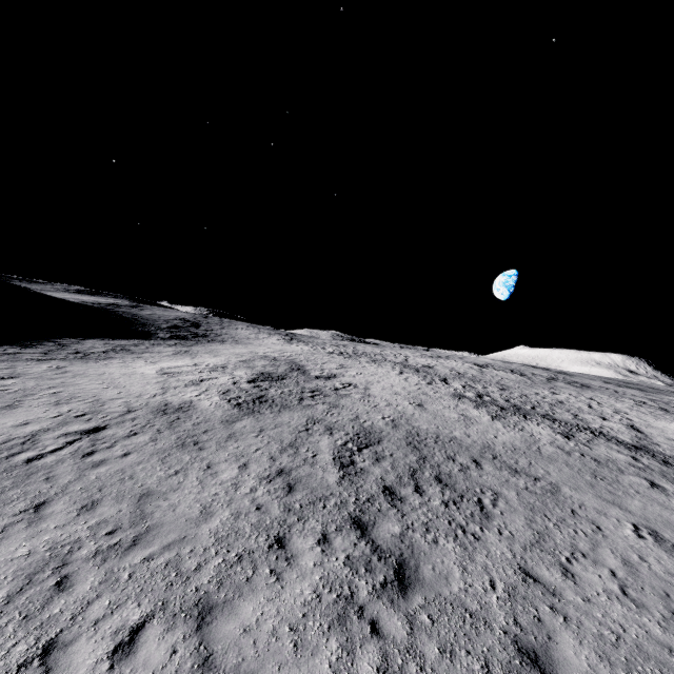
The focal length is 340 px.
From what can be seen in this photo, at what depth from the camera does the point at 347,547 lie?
8.02 meters

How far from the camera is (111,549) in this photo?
280 inches

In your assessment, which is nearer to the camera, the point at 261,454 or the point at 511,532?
the point at 511,532

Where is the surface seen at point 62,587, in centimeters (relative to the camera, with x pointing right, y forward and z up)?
(-499, 613, -455)

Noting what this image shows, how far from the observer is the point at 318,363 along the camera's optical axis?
3609 cm

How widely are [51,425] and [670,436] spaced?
32.3m

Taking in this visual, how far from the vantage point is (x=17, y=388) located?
16266mm

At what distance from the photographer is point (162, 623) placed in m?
5.71

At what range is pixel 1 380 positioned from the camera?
17234mm

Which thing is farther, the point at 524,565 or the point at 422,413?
the point at 422,413

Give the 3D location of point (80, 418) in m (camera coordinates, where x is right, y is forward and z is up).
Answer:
(-10.11, 13.29, -3.22)

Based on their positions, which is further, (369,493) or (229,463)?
(229,463)

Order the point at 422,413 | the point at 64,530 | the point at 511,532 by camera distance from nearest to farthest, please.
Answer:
the point at 64,530, the point at 511,532, the point at 422,413

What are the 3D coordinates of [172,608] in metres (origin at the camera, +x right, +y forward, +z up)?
(-2.94, 6.00, -4.83)

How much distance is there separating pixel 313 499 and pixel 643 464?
1574cm

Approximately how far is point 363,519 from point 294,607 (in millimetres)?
3189

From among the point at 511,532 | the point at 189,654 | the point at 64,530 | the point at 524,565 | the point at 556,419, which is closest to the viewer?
the point at 189,654

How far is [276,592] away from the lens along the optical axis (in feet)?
21.6

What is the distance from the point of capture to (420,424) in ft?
57.8

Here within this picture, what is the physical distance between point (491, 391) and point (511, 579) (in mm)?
24330

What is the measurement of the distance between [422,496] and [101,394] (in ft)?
51.6

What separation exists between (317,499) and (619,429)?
21783 millimetres

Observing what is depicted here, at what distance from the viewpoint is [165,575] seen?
664cm
